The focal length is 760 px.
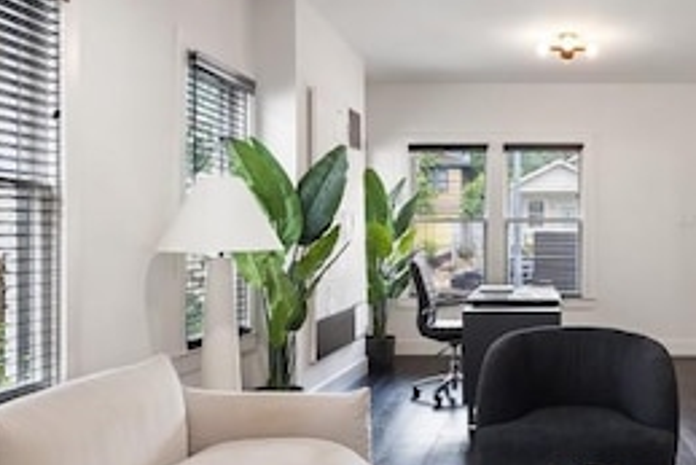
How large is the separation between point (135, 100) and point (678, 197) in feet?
17.2

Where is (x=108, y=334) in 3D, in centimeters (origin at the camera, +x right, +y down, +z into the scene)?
(-94, 43, 352)

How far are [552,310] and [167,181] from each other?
238 centimetres

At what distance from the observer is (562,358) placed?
3.41m

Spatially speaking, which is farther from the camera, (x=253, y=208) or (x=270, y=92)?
(x=270, y=92)

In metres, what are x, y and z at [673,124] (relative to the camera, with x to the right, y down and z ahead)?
(3.20, -1.08, 6.99)

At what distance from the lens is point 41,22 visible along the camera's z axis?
10.7ft

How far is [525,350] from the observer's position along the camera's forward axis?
11.1ft

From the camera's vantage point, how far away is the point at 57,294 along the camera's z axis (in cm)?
328

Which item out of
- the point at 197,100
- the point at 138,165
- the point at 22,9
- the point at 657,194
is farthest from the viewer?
the point at 657,194

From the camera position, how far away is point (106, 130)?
3.54 metres

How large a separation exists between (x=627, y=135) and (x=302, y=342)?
397 centimetres

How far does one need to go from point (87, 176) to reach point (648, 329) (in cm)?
546

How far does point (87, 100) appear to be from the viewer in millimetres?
3422

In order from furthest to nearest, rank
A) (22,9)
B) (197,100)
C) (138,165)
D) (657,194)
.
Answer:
(657,194) → (197,100) → (138,165) → (22,9)

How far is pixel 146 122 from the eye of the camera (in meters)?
3.83

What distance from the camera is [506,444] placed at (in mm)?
3096

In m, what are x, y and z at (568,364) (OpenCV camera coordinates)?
(1.03, 0.62, 3.40)

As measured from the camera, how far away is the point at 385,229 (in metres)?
6.40

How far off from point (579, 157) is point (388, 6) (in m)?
3.03

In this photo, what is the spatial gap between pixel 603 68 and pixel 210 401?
4782mm

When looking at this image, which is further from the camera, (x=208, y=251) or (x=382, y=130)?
(x=382, y=130)

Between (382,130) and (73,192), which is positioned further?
(382,130)
